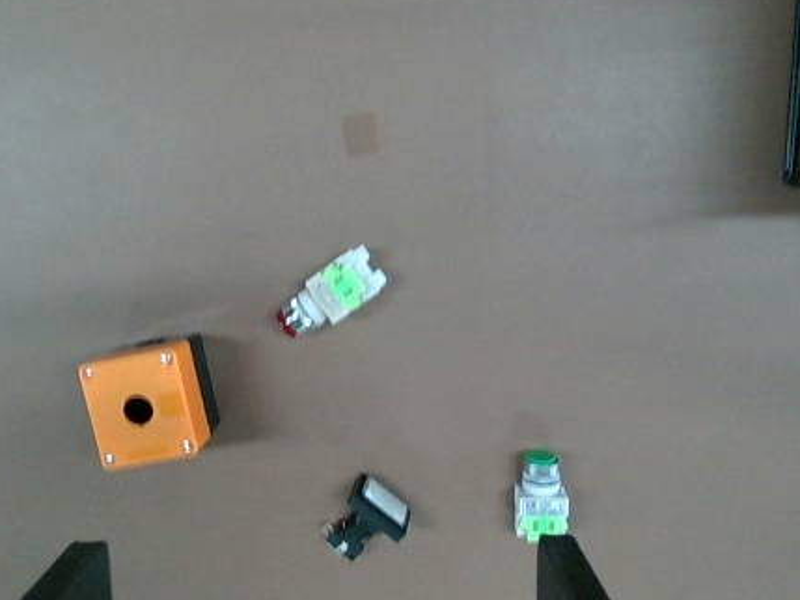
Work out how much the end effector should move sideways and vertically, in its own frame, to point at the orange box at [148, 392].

14.7 centimeters left, then 4.5 centimeters down

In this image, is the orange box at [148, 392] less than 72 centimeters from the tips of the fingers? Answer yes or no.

yes

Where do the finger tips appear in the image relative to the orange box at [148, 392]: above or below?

below

